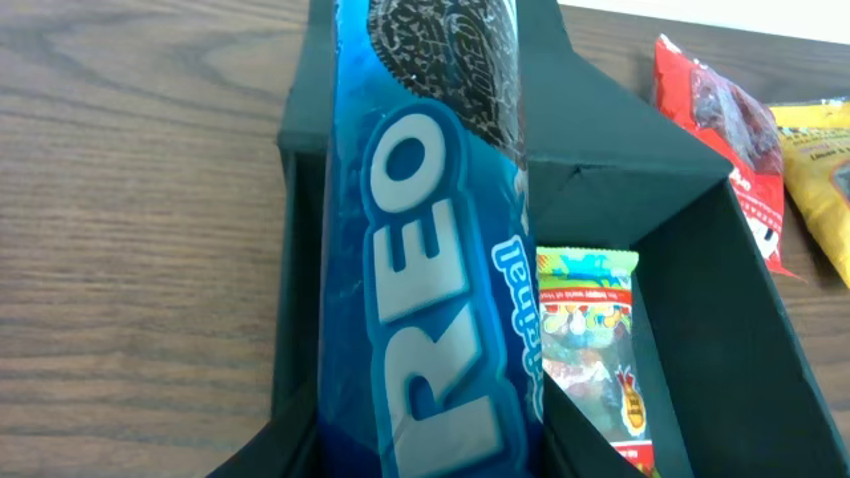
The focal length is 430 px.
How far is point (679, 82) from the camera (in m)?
0.297
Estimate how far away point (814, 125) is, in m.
0.329
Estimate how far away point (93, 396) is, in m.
0.179
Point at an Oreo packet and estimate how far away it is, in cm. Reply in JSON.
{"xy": [432, 347], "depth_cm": 6.4}
